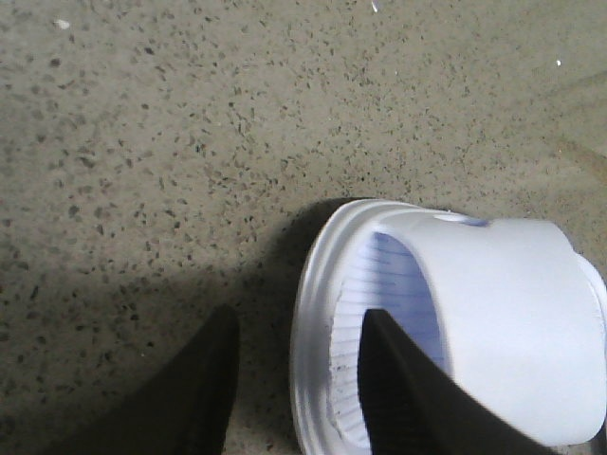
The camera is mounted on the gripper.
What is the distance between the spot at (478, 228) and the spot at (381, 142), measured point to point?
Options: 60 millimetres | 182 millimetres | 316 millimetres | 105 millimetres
60 millimetres
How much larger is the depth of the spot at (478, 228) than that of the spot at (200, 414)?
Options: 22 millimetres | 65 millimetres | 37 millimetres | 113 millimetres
113 millimetres
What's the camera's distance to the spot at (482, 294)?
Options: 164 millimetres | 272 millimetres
164 millimetres
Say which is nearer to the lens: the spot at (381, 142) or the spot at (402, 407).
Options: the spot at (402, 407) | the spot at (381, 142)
the spot at (402, 407)
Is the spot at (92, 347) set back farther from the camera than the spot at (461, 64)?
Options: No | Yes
No
